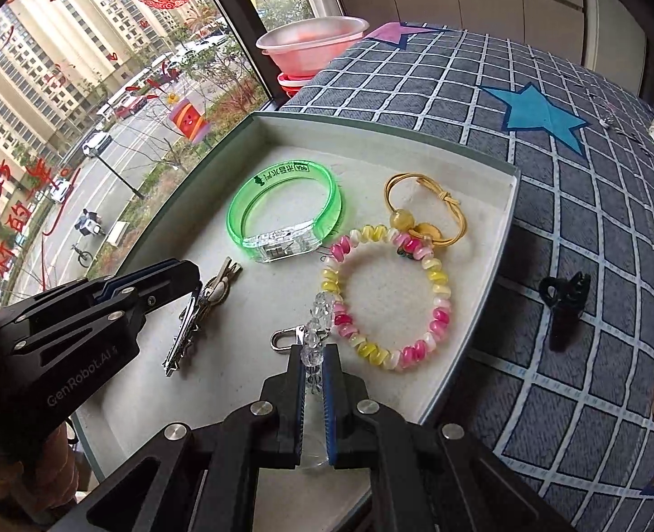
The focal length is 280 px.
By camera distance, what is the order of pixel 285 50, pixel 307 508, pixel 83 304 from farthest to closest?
1. pixel 285 50
2. pixel 83 304
3. pixel 307 508

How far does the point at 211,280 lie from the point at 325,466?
13.1 centimetres

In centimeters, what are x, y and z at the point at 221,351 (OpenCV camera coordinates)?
(-6.1, 4.9, 14.8)

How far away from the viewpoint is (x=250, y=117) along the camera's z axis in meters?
0.210

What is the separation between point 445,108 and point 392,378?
0.227 meters

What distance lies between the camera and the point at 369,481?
0.098 m

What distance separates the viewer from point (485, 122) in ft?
0.615

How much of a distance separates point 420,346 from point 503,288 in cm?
5.8

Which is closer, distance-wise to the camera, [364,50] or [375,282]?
[375,282]

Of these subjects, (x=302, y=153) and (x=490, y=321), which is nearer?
(x=490, y=321)

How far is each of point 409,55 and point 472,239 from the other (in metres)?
0.298

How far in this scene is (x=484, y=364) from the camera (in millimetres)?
113

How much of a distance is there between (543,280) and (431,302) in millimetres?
67

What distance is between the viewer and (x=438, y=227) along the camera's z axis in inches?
5.84

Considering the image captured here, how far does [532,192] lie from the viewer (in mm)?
147

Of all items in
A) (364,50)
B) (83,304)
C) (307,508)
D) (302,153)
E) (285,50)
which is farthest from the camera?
(285,50)

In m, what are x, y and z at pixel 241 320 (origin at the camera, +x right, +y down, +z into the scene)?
(-0.049, 0.031, 0.154)

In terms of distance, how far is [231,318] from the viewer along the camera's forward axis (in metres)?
0.156

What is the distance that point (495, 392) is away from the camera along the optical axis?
105 mm

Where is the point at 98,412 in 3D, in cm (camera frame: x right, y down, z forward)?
(-18.9, 11.9, 14.8)

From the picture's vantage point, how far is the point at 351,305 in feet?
0.464

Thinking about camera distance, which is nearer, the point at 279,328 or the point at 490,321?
the point at 490,321
